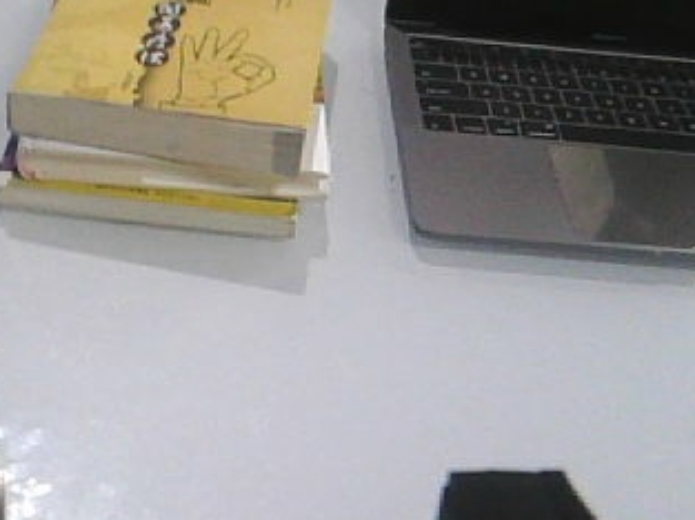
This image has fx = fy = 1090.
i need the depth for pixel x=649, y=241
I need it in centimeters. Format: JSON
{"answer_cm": 58.8}

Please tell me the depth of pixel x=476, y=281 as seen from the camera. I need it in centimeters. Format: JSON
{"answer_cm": 55.6}

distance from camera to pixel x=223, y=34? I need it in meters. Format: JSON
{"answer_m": 0.566}

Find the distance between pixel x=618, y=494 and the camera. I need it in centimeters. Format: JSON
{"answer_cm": 47.0}

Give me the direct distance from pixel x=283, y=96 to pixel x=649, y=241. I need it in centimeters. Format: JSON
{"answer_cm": 20.9}

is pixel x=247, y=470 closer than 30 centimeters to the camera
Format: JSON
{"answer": false}

